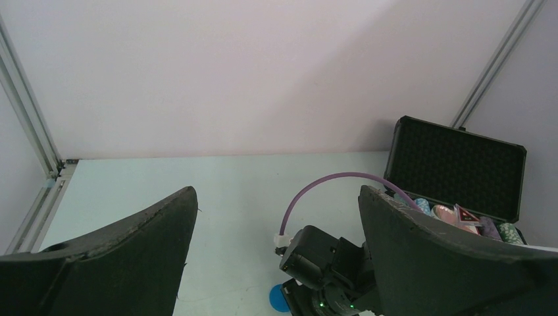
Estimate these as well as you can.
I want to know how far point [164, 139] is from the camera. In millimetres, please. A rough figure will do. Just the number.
736
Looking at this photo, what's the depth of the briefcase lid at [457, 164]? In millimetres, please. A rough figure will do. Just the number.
728
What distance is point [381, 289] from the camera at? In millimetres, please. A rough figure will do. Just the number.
116
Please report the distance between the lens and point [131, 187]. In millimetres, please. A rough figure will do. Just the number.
662
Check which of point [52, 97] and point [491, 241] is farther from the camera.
point [52, 97]
